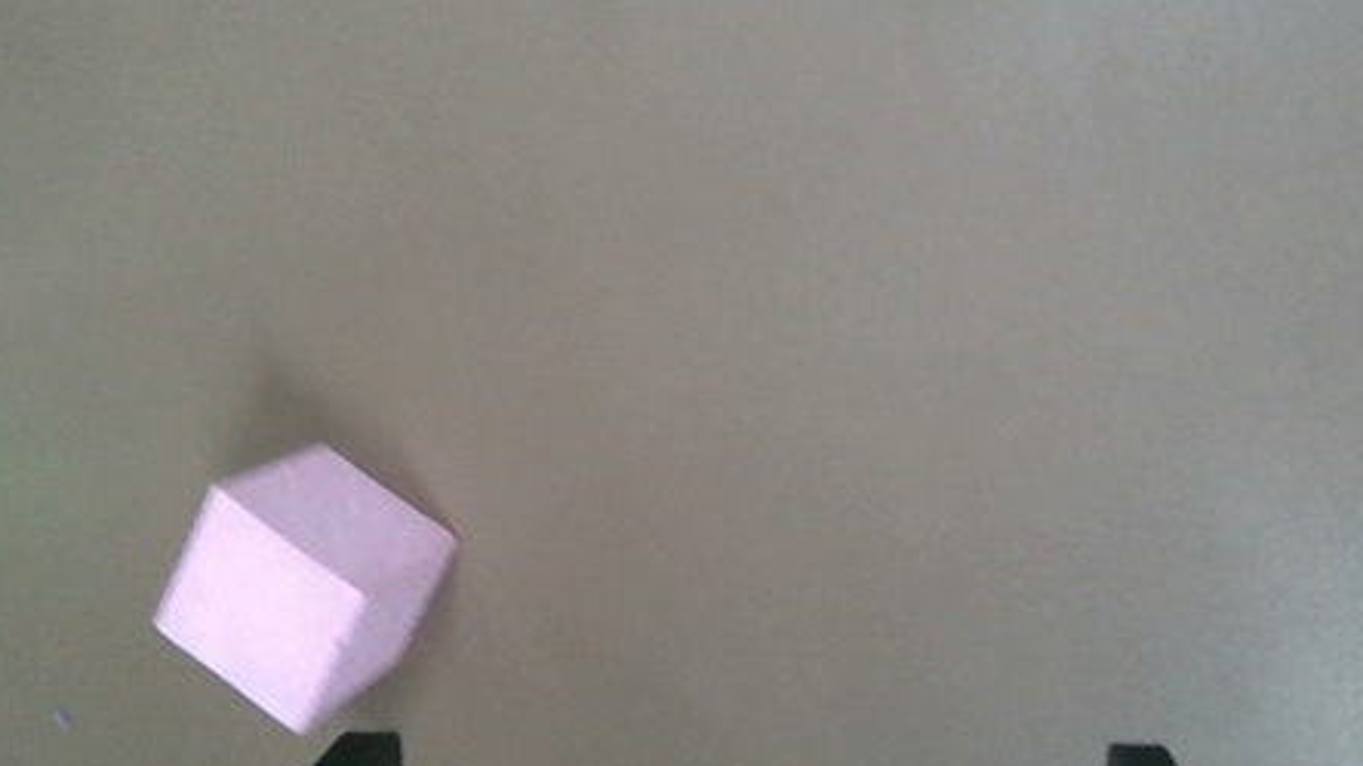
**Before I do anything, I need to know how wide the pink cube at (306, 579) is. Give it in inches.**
About 3.4 in.

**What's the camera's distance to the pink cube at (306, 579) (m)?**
About 0.385 m.

